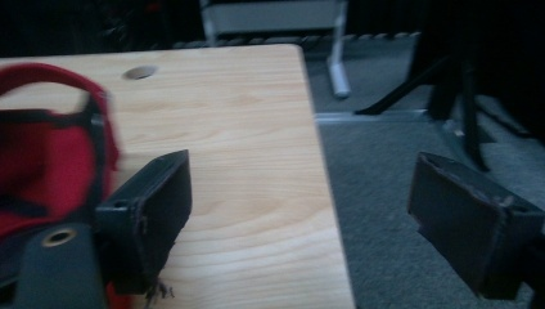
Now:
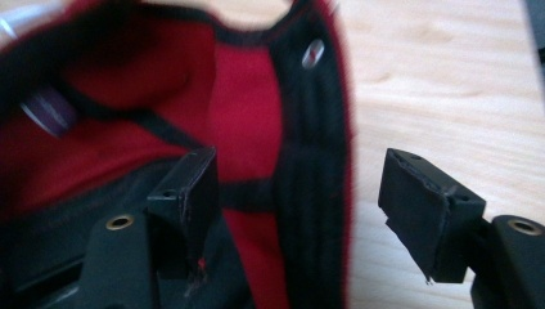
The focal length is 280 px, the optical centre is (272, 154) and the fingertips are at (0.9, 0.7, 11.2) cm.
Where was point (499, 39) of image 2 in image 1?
[290, 95]
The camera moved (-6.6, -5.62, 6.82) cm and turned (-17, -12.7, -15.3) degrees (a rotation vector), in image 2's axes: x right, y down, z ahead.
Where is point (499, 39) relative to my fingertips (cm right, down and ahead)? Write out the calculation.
In image 1: (290, 95)
Lens distortion: small
With the camera's turn undone = (290, 95) rotated by (17, 12.7, 15.3) degrees = (390, 12)
Shift in x = 390 - 499 = -109 px
Pixels from centre = 390 - 272 = 118 px
Depth = (focal length · move right - pixels from centre · move ahead) / shift = (280 · (-6.6) - 118 · 6.82) / (-109) = (-1848 - 804.76) / (-109) = -2652.76 / (-109) = 24.3 cm
Right of the camera ≈ 19.9 cm
Down from the camera ≈ -10.1 cm
Offset = (right, down, depth) - fingertips = (19.9, -10.1, 24.3) - (0.9, 0.7, 11.2) = (19.0, -10.8, 13.1) cm
If I closed now, would that point be between the fingertips? no
